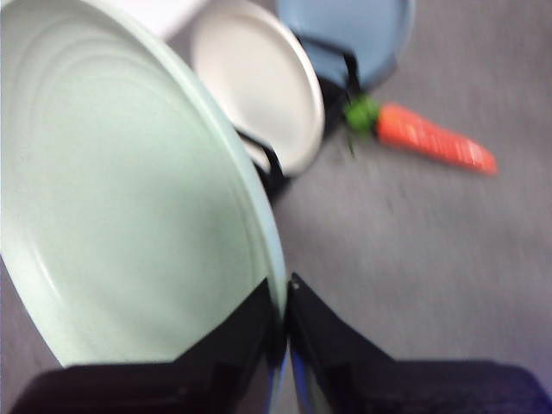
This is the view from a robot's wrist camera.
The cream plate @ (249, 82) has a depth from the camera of 19 in.
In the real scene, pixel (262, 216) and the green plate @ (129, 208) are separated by 4 in, point to point.
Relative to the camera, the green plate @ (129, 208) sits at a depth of 7 in.
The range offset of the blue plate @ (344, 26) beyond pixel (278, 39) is 4 in.
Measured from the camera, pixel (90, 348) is 8 in away.
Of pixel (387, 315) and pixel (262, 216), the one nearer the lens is pixel (262, 216).
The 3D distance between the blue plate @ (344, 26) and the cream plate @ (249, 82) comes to 6 in.
